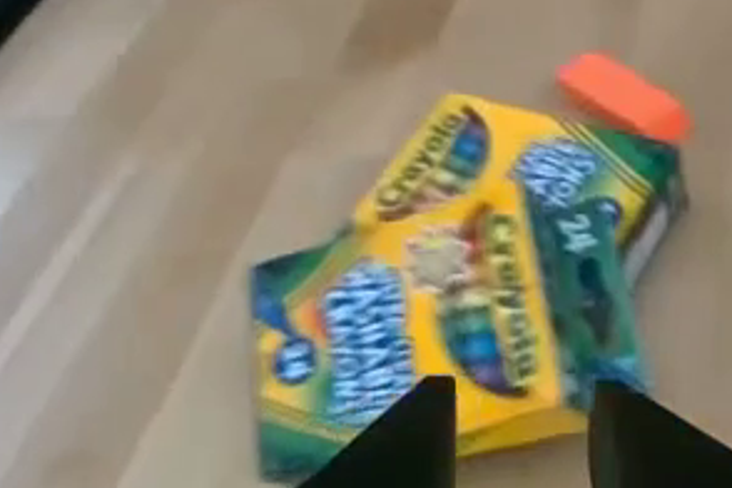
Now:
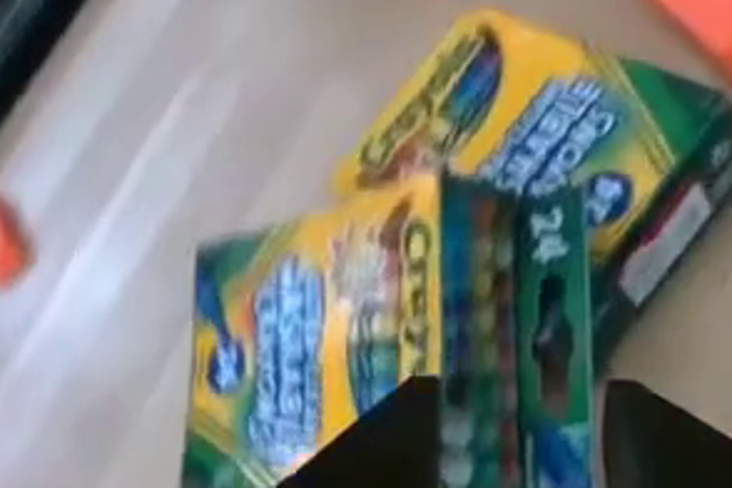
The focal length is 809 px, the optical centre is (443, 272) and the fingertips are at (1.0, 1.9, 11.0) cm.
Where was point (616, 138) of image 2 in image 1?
[600, 175]
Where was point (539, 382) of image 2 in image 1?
[589, 332]
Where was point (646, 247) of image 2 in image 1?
[637, 244]
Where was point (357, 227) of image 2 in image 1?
[430, 229]
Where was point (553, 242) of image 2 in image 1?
[584, 237]
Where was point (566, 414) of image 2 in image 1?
[615, 350]
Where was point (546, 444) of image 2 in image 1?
[606, 372]
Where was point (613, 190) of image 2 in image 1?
[607, 207]
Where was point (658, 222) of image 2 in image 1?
[643, 228]
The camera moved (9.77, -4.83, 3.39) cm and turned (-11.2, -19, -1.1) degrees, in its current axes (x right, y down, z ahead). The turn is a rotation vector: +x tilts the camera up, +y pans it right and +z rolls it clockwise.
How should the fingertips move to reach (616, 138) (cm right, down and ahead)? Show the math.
In image 1: (600, 175)
Lens distortion: small
Corrected for the turn = (600, 175) rotated by (11.2, 19, 1.1) degrees = (931, -12)
Shift in x = 931 − 616 = 315 px
Pixels from centre = 931 − 443 = 488 px
Depth = (focal length × move right − pixels from centre × move ahead) ÷ shift = (809 × 9.77 − 488 × 3.39) ÷ 315 = (7903.93 − 1654.32) ÷ 315 = 6249.61 ÷ 315 = 19.8 cm
Right of the camera = (x − centre x) × depth ÷ focal length = (616 − 443) × 19.8 ÷ 809 = 4.2 cm
Down from the camera = (y − centre y) × depth ÷ focal length = (138 − 272) × 19.8 ÷ 809 = -3.3 cm
Offset = (right, down, depth) − fingertips = (4.2, -3.3, 19.8) − (1.0, 1.9, 11.0) = (3.2, -5.2, 8.8) cm
Would the fingertips close on that exact spot? no
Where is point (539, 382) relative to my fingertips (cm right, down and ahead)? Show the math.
In image 1: (589, 332)
Lens distortion: small
Corrected for the turn = (589, 332) rotated by (11.2, 19, 1.1) degrees = (898, 175)
Shift in x = 898 − 539 = 359 px
Pixels from centre = 898 − 443 = 455 px
Depth = (focal length × move right − pixels from centre × move ahead) ÷ shift = (809 × 9.77 − 455 × 3.39) ÷ 359 = (7903.93 − 1542.45) ÷ 359 = 6361.48 ÷ 359 = 17.7 cm
Right of the camera = (x − centre x) × depth ÷ focal length = (539 − 443) × 17.7 ÷ 809 = 2.1 cm
Down from the camera = (y − centre y) × depth ÷ focal length = (382 − 272) × 17.7 ÷ 809 = 2.4 cm
Offset = (right, down, depth) − fingertips = (2.1, 2.4, 17.7) − (1.0, 1.9, 11.0) = (1.1, 0.5, 6.7) cm
Would the fingertips close on that exact spot? no
